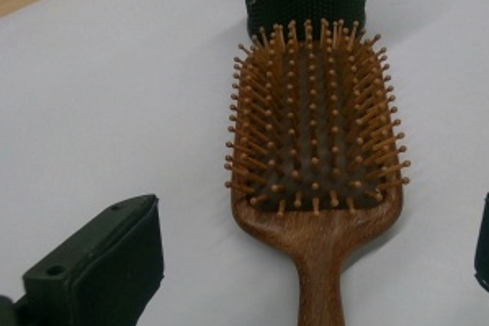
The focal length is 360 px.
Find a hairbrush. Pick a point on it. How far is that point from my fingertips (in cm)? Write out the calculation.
Where the fingertips would meet: pixel (312, 208), depth: about 11.2 cm
Hairbrush: pixel (314, 164), depth: about 16.3 cm
Forward = object depth - fingertip depth = 16.3 - 11.2 = 5.1 cm
Right of the fingertips: about 0.6 cm
Down from the fingertips: about -1.7 cm
Distance = sqrt(forward^2 + right^2 + down^2) = sqrt(5.1^2 + 0.6^2 + (-1.7)^2) = 5.4 cm
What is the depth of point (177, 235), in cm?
18.0
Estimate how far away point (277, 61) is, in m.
0.196
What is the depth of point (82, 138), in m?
0.216
